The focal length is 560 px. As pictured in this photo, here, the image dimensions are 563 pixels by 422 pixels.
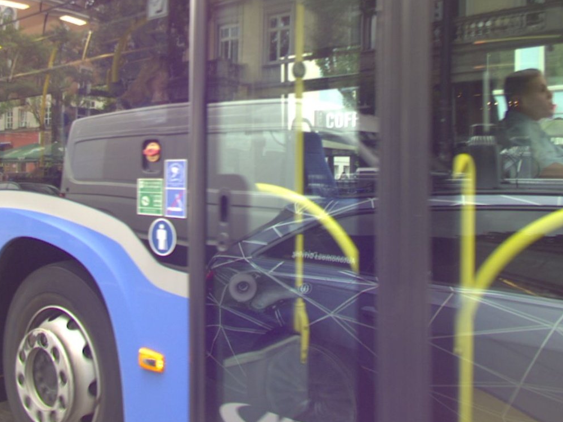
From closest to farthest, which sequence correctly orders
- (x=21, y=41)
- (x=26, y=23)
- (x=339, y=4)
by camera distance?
(x=339, y=4)
(x=26, y=23)
(x=21, y=41)

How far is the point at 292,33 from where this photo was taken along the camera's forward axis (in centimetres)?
166

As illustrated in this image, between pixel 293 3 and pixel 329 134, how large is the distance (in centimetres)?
44

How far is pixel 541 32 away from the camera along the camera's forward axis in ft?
11.3

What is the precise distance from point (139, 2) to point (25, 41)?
4.07 metres

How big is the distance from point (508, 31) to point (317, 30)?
2512 mm

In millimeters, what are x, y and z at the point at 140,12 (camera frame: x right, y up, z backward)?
(-483, 665, -1843)

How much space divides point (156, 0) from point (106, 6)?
0.24 meters

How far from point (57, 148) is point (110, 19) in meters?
0.94

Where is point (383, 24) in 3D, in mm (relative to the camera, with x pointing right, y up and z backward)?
(277, 503, -1577)

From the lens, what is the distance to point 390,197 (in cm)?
408

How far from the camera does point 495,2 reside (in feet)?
10.7

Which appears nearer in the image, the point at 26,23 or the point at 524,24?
the point at 26,23

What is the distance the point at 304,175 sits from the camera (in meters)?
1.60

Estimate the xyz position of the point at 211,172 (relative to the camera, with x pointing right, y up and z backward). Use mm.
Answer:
(-228, 122, -1805)

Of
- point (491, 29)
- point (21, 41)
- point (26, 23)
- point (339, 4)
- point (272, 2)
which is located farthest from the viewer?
point (21, 41)

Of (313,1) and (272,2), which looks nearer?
(313,1)

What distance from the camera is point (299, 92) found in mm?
1508

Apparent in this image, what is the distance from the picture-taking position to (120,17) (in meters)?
1.96

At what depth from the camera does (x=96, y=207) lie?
5272 millimetres

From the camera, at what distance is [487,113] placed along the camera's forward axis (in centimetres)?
321

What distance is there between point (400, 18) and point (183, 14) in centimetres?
86

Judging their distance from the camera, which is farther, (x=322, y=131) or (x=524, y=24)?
(x=524, y=24)
